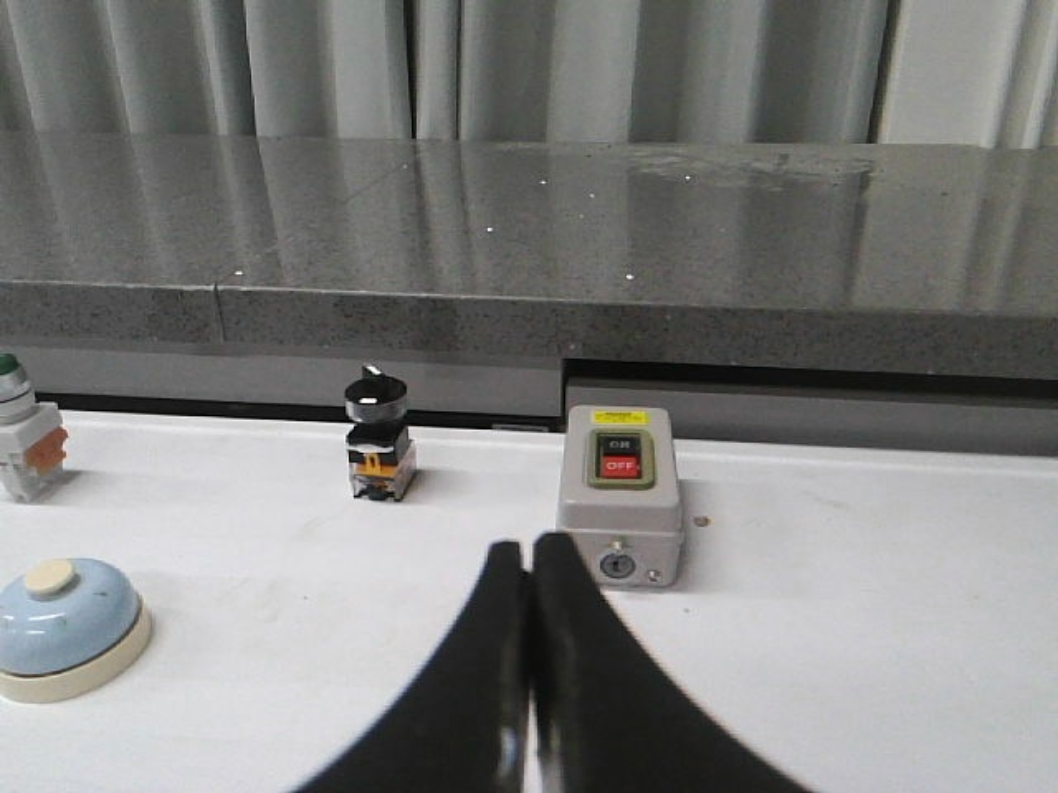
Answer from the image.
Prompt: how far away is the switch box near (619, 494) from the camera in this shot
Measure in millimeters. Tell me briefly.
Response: Roughly 385 millimetres from the viewpoint.

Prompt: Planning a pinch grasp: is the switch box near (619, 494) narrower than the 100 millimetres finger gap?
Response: Yes

